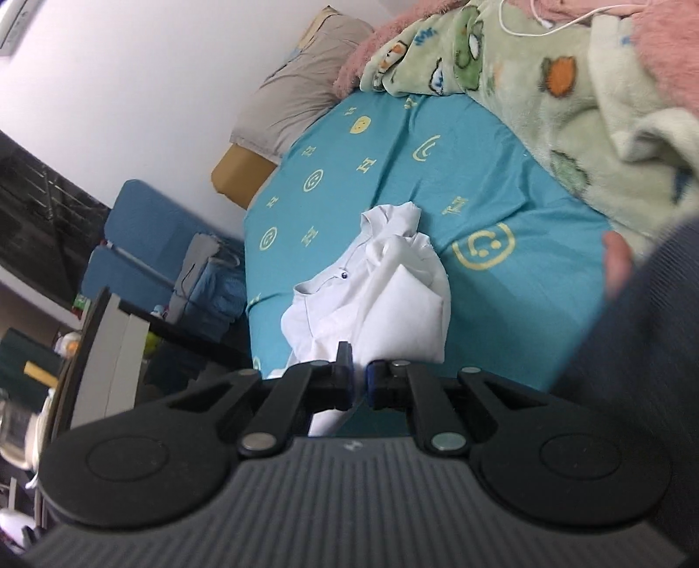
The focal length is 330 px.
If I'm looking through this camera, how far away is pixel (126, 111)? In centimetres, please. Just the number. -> 102.2
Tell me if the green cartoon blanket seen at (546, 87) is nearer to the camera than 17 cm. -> nope
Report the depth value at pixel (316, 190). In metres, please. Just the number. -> 0.795
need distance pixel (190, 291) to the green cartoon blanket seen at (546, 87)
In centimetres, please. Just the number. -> 126.7
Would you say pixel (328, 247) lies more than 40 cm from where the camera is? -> yep
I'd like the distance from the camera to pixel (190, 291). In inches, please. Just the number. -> 45.6
